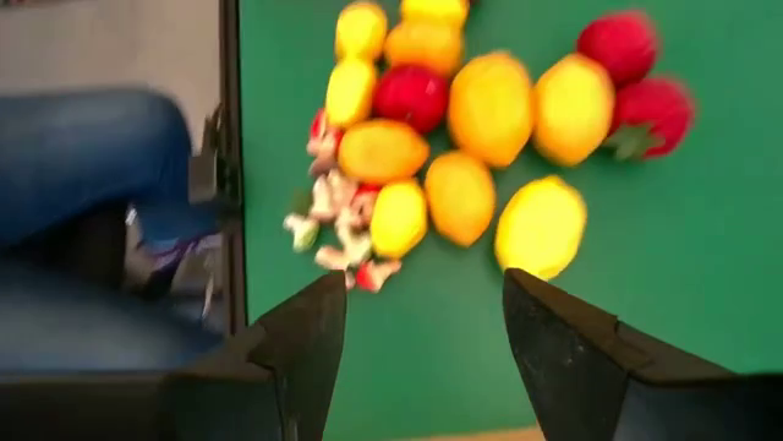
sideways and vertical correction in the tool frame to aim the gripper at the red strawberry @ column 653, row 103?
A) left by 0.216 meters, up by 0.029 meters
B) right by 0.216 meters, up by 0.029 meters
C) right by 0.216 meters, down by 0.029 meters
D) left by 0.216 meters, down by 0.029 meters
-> B
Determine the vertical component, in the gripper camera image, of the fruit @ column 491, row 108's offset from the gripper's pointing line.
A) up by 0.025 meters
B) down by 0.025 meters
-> A
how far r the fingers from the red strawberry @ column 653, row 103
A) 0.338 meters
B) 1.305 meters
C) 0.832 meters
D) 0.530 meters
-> A
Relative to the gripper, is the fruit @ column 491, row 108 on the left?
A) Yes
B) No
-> B
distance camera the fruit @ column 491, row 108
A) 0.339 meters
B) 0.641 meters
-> A
